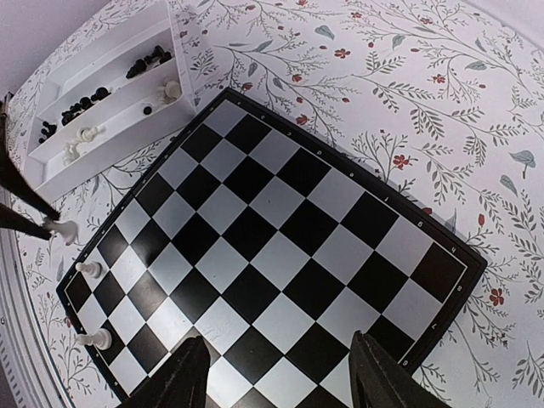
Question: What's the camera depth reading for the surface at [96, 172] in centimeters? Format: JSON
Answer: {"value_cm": 29.6}

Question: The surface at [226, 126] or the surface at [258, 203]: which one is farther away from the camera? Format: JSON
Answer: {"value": "surface at [226, 126]"}

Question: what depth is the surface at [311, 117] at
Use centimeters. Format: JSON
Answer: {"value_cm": 25.9}

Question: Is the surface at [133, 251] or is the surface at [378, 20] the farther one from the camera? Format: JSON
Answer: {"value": "surface at [378, 20]"}

